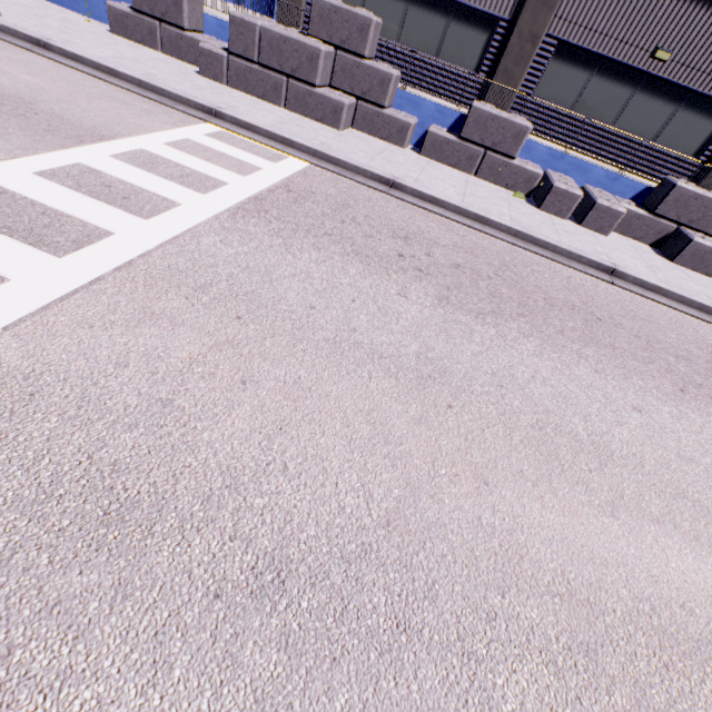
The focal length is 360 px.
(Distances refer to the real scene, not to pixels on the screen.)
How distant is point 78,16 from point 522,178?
16.8 meters

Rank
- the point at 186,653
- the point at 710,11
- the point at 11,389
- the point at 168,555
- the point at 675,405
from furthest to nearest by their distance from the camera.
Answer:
the point at 710,11, the point at 675,405, the point at 11,389, the point at 168,555, the point at 186,653

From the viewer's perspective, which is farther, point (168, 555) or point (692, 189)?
point (692, 189)

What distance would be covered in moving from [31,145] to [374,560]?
804cm

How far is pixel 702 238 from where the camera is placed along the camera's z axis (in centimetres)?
1059

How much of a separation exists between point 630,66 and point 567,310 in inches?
408

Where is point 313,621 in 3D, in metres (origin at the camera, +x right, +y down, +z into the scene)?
(-0.28, 1.76, 2.36)

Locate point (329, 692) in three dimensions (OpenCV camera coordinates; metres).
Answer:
(-0.16, 2.02, 2.14)

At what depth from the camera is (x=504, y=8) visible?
36.9 ft

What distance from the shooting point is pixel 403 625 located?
248cm

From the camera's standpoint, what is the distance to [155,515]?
254 centimetres

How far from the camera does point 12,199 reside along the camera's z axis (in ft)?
15.3

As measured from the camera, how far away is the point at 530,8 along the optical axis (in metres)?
11.0

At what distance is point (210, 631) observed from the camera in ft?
7.17

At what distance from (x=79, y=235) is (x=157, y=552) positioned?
165 inches

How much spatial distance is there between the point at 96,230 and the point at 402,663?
5.73 meters

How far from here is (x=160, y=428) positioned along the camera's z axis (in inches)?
119

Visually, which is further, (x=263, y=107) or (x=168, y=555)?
(x=263, y=107)

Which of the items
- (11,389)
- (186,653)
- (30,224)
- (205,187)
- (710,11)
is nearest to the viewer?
(186,653)

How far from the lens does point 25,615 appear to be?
2016 millimetres

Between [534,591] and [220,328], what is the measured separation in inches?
154

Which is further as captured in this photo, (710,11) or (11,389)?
(710,11)

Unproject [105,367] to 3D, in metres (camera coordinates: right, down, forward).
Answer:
(-2.31, 0.11, 3.28)
